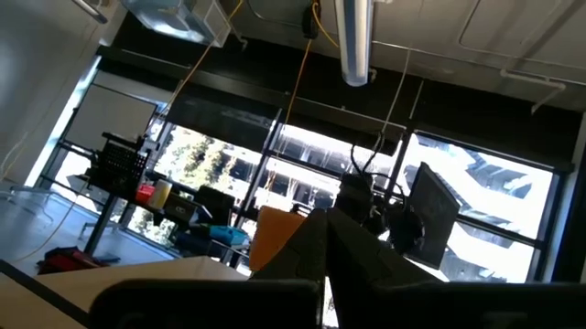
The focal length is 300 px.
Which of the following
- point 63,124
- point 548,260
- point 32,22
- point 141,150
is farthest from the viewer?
point 63,124

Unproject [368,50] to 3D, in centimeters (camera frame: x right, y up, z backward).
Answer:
(73.5, 118.8, -298.2)

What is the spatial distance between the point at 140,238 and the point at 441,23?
4.40 metres

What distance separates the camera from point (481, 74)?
3232 mm

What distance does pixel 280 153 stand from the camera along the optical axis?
12.815ft

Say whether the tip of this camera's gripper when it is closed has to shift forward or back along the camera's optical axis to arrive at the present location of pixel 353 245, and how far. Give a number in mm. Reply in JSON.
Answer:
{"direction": "back", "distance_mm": 34}

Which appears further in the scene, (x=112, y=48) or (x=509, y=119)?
(x=112, y=48)

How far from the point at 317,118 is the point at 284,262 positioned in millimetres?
3834

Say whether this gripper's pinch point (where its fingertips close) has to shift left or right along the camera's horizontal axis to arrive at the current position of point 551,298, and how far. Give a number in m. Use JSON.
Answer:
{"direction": "right", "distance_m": 0.020}

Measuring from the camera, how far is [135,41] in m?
4.42

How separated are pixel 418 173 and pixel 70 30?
4.89 m

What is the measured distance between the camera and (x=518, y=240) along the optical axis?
129.89 inches

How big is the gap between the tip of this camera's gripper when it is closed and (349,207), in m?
0.43

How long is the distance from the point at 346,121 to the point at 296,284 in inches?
150.40

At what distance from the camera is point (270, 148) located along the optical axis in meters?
3.93

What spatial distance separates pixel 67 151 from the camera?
4369 millimetres

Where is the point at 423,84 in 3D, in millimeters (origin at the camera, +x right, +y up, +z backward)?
(1589, 1041, -3669)

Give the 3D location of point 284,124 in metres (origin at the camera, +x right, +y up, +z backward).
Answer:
(-0.152, 0.577, -3.950)

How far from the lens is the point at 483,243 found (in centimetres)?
336.3

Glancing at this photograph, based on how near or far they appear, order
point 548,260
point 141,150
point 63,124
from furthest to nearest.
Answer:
1. point 63,124
2. point 548,260
3. point 141,150

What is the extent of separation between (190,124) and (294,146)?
1.53 metres

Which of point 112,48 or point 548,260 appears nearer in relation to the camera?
point 548,260

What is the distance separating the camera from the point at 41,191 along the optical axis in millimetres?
4311

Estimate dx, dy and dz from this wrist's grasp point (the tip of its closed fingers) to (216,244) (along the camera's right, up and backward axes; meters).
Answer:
(-0.642, -0.592, -2.251)

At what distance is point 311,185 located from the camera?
12.383 ft

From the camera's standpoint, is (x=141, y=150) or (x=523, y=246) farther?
(x=523, y=246)

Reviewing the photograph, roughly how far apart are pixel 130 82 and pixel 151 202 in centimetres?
275.5
